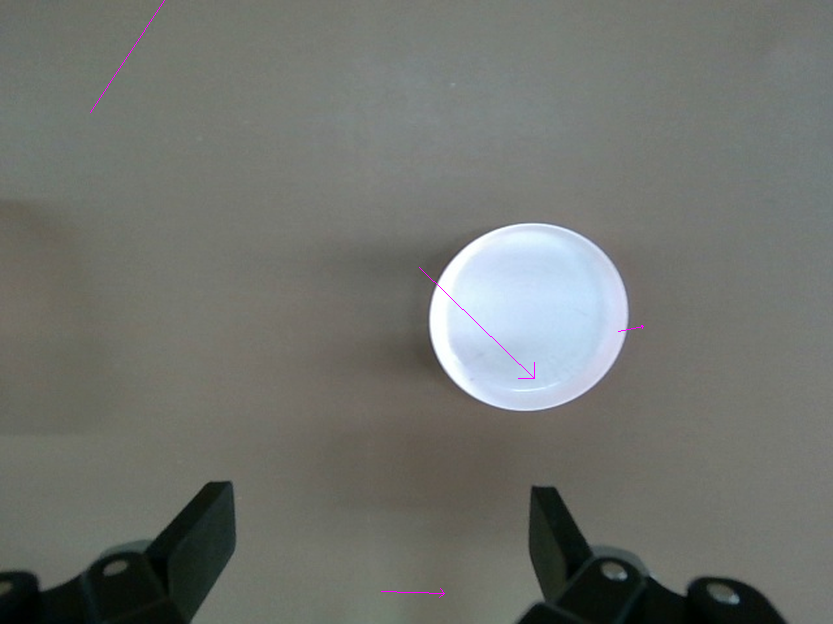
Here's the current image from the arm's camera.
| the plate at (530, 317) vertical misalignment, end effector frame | Up by 2 cm. |
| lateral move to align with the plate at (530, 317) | Right by 12 cm. |
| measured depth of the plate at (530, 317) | 49 cm. |
